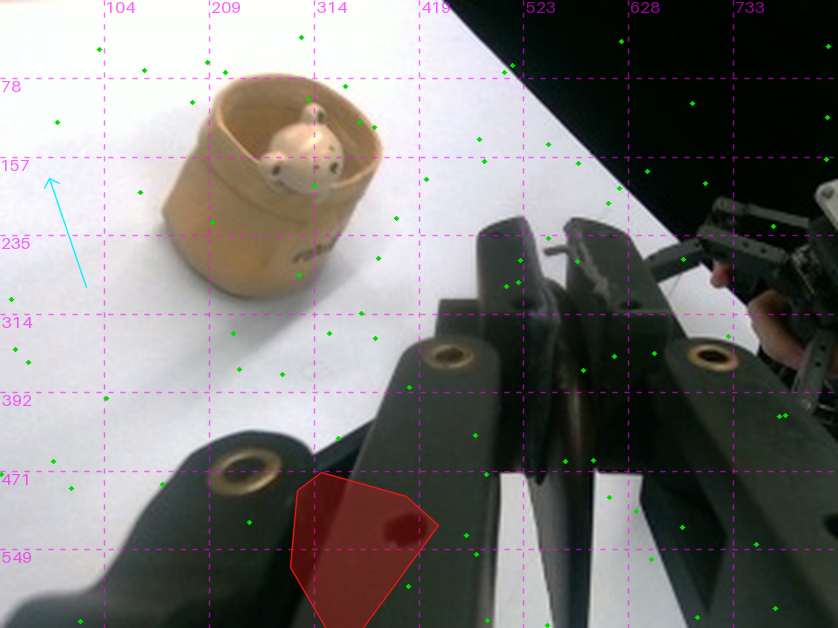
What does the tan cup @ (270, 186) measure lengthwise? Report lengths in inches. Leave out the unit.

4.2

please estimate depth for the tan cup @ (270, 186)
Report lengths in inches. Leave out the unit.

9.3

